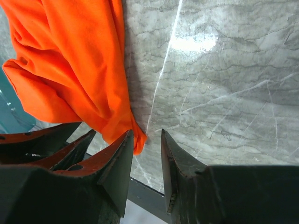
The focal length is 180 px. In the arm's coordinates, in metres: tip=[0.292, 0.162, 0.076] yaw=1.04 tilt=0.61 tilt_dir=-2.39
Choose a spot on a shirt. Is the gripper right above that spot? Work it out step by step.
Shirt: at (137, 142)
Going straight down, the gripper lands at: (182, 95)
Offset right in the image ~ -0.052 m
Offset up in the image ~ -0.093 m
Image right, in the arm's axes = (cos(yaw), sin(yaw)) = (cos(1.04), sin(1.04)) = (0.506, 0.862)
Image up, in the arm's axes = (-sin(yaw), cos(yaw)) = (-0.862, 0.506)
Move = offset right * image right + offset up * image up = -0.052 * (0.506, 0.862) + (-0.093) * (-0.862, 0.506) = (0.054, -0.092) m
New position = tip + move = (0.292, 0.162) + (0.054, -0.092) = (0.346, 0.070) m
Distance to move = sqrt(0.054**2 + (-0.092)**2) = 0.107 m
Lined up (within 0.02 m)? 0.107 >= 0.02, so no
